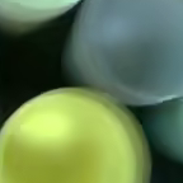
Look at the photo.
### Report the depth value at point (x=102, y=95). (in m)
0.241 metres

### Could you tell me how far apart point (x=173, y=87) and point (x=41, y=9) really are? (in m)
0.087 metres

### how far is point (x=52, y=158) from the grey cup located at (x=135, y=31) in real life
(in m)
0.088 metres

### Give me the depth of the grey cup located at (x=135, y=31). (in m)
0.244 metres

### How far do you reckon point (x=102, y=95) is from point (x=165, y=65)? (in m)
0.041 metres

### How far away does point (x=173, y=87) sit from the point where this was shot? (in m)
0.240 metres

